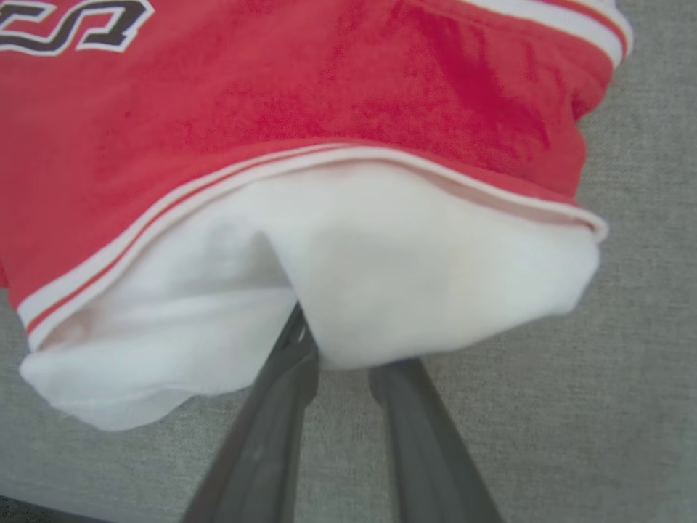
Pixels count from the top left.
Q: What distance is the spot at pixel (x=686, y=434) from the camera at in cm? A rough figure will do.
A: 9 centimetres
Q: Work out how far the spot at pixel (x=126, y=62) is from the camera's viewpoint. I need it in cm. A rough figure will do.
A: 11 centimetres
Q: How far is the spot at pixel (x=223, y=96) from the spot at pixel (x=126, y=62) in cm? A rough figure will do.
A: 4 centimetres
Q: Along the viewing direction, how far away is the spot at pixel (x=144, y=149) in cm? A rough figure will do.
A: 10 centimetres
